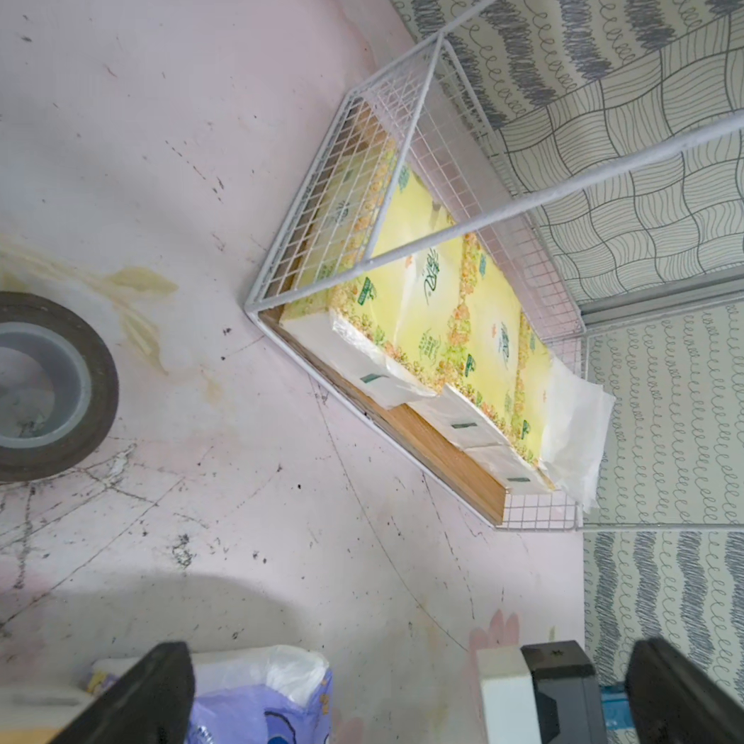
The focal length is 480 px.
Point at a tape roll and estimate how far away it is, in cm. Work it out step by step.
Position in the image: (1, 375)
Opposite edges: (0, 292), (0, 482)
Span in the image = 482 − 292 = 190 px
Real span ≈ 5.6 cm
Depth = focal length × real span / span in the image = 480 × 5.6 / 190 = 14.1 cm
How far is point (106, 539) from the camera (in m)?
0.189
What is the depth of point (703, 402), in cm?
70.6
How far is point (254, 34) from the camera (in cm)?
28.2
